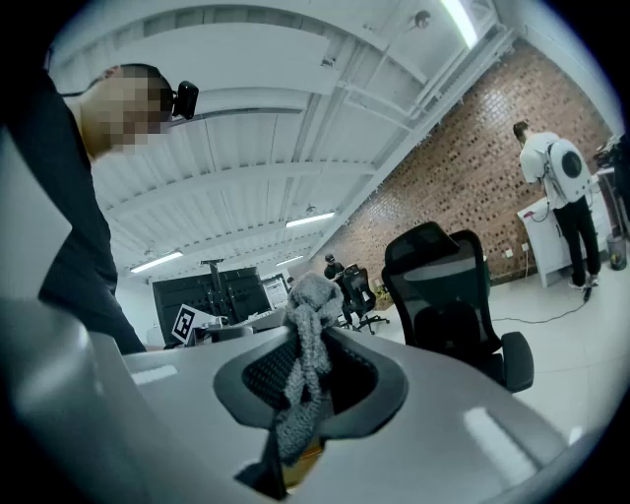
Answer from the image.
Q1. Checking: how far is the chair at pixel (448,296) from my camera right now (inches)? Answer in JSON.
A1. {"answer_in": 20.8}

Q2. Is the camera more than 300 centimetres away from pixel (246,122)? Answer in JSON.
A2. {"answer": false}

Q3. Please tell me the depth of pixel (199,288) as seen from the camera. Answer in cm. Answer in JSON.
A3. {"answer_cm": 124.9}

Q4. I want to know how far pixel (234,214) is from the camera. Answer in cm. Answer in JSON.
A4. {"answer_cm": 262.7}

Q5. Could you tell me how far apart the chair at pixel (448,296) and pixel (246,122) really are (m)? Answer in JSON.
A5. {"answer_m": 2.230}

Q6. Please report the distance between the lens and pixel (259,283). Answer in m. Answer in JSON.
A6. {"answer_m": 1.832}

